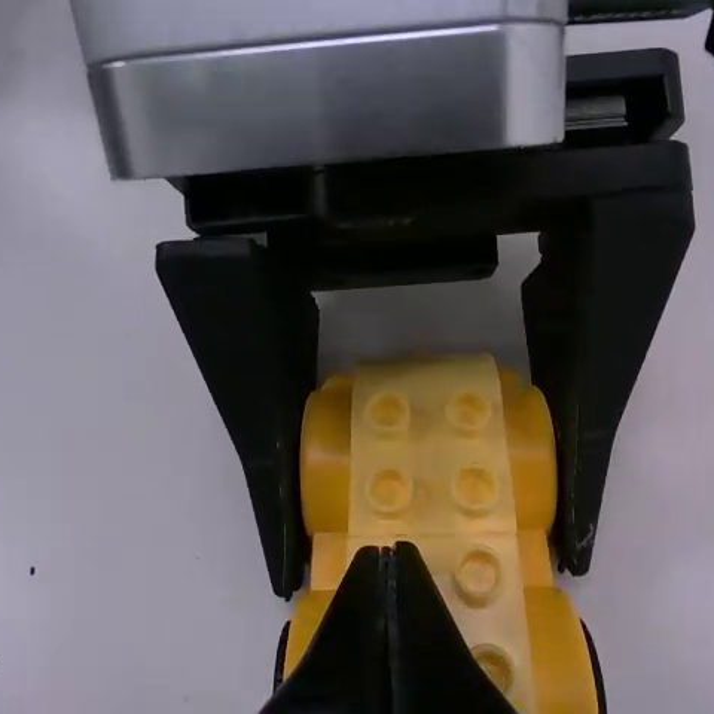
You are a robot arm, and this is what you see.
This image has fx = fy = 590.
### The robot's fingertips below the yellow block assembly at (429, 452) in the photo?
Yes.

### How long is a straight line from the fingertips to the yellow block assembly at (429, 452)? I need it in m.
I'd put it at 0.028 m.

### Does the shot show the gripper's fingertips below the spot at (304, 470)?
Yes.

